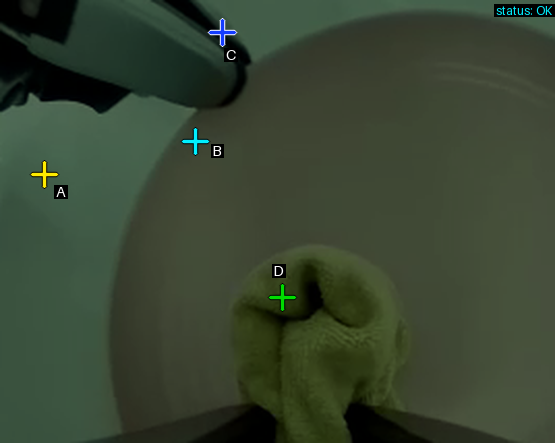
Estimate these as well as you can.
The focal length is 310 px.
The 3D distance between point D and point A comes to 33.7 cm.
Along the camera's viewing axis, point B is 13.9 cm out.
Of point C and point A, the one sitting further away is point A.
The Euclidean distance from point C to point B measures 4.8 cm.
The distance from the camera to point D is 9.7 cm.
